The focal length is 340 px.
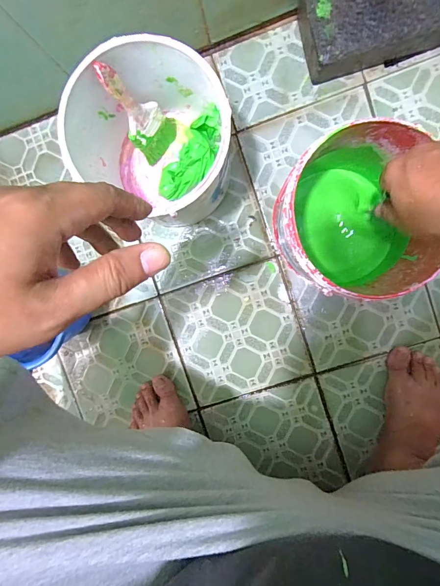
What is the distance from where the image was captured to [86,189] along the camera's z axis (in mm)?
175

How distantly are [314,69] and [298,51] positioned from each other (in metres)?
0.051

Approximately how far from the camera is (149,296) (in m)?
0.568

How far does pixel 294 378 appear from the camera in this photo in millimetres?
563

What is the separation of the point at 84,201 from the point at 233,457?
0.358 m

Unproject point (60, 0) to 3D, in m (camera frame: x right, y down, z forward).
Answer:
(-0.169, -0.310, 0.359)

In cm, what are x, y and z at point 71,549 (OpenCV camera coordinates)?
(-10.1, 17.4, 23.1)

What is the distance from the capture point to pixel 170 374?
58.1 cm

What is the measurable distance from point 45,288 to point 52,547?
193 millimetres

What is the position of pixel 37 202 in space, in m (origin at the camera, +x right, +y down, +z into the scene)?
(-0.080, -0.040, 0.149)

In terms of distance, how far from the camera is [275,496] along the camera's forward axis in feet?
1.096

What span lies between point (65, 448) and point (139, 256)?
19.8cm

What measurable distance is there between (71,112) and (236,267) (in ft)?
1.005

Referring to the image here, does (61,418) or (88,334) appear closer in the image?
(61,418)

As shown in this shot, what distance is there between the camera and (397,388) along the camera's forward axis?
0.523 metres

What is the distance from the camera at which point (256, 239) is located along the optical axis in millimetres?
549

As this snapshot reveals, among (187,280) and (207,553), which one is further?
(187,280)

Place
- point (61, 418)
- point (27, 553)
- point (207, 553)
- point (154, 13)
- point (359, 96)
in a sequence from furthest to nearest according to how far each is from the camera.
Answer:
point (359, 96) > point (154, 13) > point (61, 418) > point (207, 553) > point (27, 553)

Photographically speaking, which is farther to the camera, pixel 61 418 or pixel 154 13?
pixel 154 13

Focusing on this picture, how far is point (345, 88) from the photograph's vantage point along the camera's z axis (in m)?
0.519

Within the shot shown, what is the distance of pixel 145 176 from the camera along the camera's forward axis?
0.552 m

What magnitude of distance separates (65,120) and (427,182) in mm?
355

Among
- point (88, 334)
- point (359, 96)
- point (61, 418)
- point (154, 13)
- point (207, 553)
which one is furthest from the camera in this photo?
point (88, 334)
